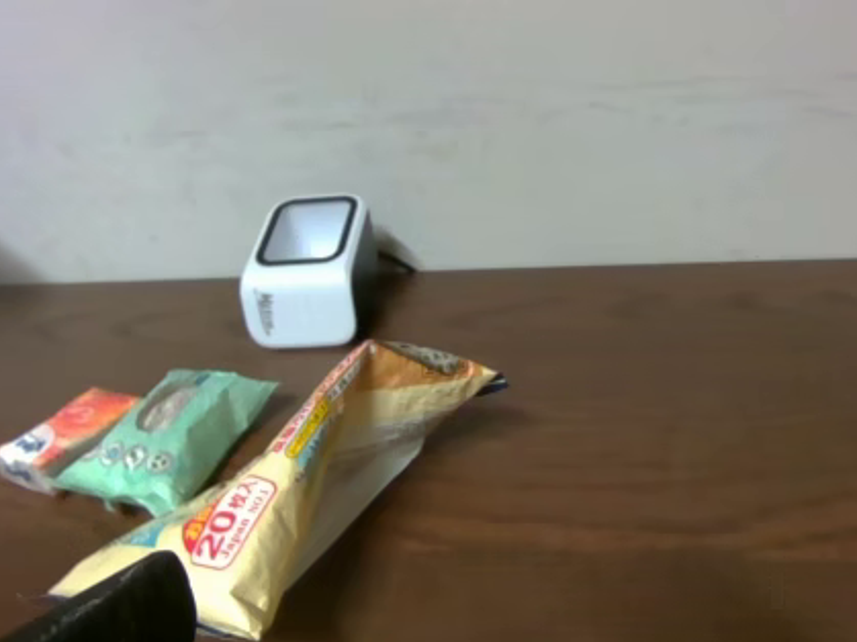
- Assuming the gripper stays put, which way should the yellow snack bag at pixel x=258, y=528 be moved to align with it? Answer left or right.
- Right.
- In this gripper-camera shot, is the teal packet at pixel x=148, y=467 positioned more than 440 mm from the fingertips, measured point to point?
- Nope.
